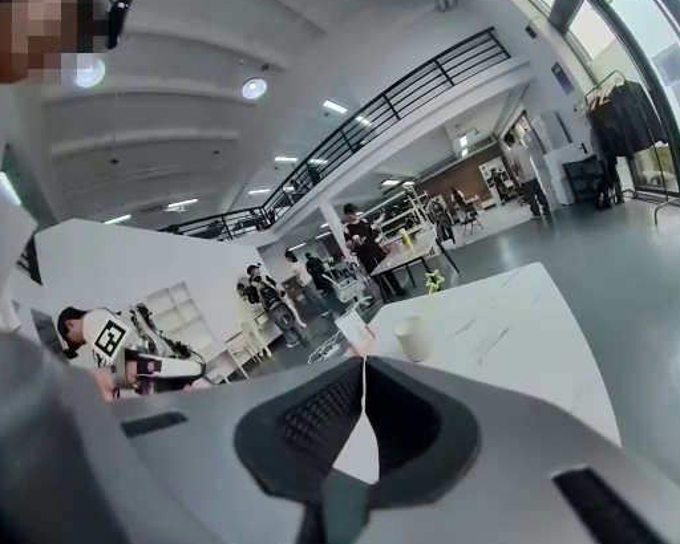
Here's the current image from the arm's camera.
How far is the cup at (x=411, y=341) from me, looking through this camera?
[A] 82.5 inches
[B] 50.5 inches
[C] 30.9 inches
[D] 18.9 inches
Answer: D
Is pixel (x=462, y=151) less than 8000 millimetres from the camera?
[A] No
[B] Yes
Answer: B
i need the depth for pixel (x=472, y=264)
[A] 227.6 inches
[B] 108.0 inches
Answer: B
